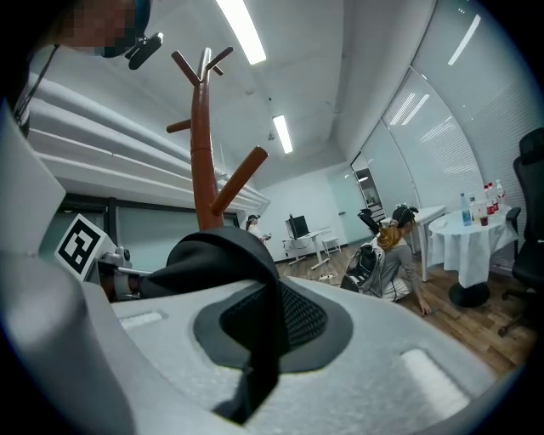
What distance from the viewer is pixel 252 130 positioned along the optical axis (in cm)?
267.8

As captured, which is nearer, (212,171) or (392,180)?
(212,171)

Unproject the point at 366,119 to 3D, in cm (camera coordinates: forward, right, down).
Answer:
(197.6, 194.3, -201.1)

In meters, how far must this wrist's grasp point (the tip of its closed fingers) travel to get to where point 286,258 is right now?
4.11

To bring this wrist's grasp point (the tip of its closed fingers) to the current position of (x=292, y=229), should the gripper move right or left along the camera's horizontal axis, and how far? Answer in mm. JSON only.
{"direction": "right", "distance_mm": 441}

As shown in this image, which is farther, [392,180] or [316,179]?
[316,179]

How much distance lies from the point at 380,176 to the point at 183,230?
13.160 feet

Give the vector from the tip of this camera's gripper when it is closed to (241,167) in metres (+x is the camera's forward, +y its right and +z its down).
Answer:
(0.021, -0.027, -0.103)

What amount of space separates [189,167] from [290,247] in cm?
339.2

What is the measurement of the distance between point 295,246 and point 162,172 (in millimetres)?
3606

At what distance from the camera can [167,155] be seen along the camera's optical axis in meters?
1.05

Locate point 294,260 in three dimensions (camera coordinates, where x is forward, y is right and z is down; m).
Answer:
(3.877, 0.637, 1.430)

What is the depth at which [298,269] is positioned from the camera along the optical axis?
3.10m

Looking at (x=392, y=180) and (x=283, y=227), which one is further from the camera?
(x=283, y=227)

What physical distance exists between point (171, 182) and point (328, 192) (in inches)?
153.09

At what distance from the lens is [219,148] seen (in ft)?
8.75

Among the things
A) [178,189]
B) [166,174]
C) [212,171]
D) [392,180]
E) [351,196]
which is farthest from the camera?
[351,196]

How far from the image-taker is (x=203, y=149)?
15.2cm

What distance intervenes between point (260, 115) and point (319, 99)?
138.0 cm

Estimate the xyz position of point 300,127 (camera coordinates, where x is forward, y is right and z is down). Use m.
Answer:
(3.014, 0.701, -2.356)

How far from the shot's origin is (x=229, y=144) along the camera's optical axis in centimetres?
288.0

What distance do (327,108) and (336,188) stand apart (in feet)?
7.46

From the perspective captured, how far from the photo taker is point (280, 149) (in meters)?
3.72

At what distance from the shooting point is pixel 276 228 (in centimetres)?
415.0

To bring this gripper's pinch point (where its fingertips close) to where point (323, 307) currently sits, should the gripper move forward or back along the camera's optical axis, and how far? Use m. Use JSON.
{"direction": "back", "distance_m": 0.047}

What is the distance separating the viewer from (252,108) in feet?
6.87

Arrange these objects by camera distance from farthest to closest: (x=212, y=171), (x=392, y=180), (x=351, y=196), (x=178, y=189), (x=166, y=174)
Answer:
(x=351, y=196)
(x=392, y=180)
(x=178, y=189)
(x=166, y=174)
(x=212, y=171)
